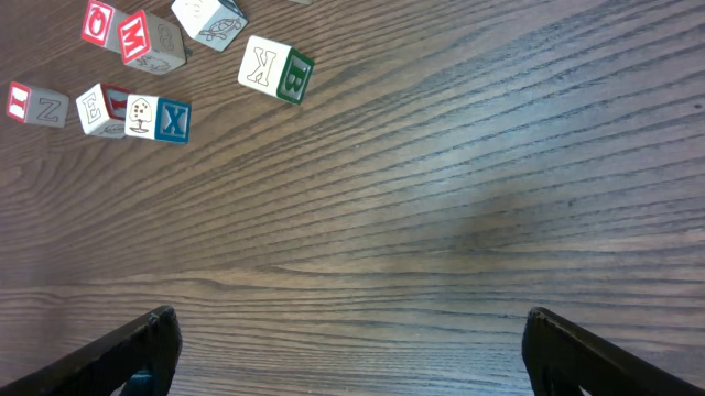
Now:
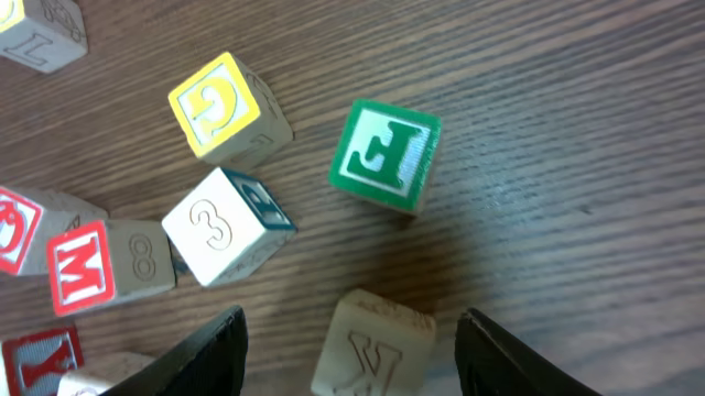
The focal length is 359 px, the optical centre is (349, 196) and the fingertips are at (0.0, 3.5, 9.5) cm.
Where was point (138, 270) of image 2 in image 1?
[163, 42]
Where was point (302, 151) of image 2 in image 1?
out of view
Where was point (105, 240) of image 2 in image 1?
[144, 20]
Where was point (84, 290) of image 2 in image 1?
[136, 49]
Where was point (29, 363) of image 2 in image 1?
[113, 98]
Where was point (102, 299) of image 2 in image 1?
[145, 51]
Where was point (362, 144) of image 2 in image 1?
out of view
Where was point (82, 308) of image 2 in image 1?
[135, 60]
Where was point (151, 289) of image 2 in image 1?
[171, 57]
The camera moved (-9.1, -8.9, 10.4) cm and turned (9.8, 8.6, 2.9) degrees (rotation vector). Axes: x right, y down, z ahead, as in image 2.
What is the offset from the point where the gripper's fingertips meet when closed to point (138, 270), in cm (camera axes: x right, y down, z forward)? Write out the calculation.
Match in image 1: (163, 42)
Lens distortion: small
Corrected for the turn = (163, 42) rotated by (-9.8, -8.6, -2.9) degrees = (95, 111)
Shift in y = 111 - 270 = -159 px
Pixels from centre = 111 - 196 = -85 px
Depth = (focal length * move down - pixels from centre * move ahead) / shift = (359 * (-8.9) - (-85) * 10.4) / (-159) = (-3195.1 - (-884)) / (-159) = -2311.1 / (-159) = 14.5 cm
Right of the camera = (x - centre x) * depth / focal length = (138 - 349) * 14.5 / 359 = -8.5 cm
Down from the camera = (y - centre y) * depth / focal length = (270 - 196) * 14.5 / 359 = 3.0 cm
From the fingertips = (right, down, depth) - fingertips = (-8.5, 3.0, 14.5) - (0.0, 3.5, 9.5) = (-8.5, -0.5, 5.0) cm
Would the fingertips close on that exact spot? no
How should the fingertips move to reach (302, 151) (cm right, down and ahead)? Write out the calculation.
Match in image 1: out of view, so can't triangulate
Depth by eye ~ 15.1 cm
Right of the camera = (x - centre x) * depth / focal length = (302 - 349) * 15.1 / 359 = -2.0 cm
Down from the camera = (y - centre y) * depth / focal length = (151 - 196) * 15.1 / 359 = -1.9 cm
From the fingertips = (right, down, depth) - fingertips = (-2.0, -1.9, 15.1) - (0.0, 3.5, 9.5) = (-2.0, -5.4, 5.6) cm
Would the fingertips close on that exact spot? no
